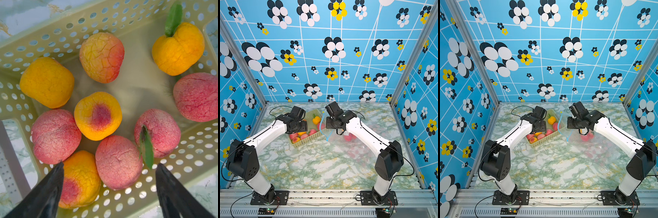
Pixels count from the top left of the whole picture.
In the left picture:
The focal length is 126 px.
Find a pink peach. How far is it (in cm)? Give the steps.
Pixel: (116, 174)
Endpoints: (98, 172), (138, 151)
Size in pixels = sqrt((138 - 98)^2 + (172 - 151)^2) = 45 px
Actual size ≈ 6.1 cm
Depth = focal length * actual size / size in pixels = 126 * 6.1 / 45 = 17.1 cm
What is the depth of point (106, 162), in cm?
16.2
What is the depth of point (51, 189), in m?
0.078
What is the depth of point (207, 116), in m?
0.168
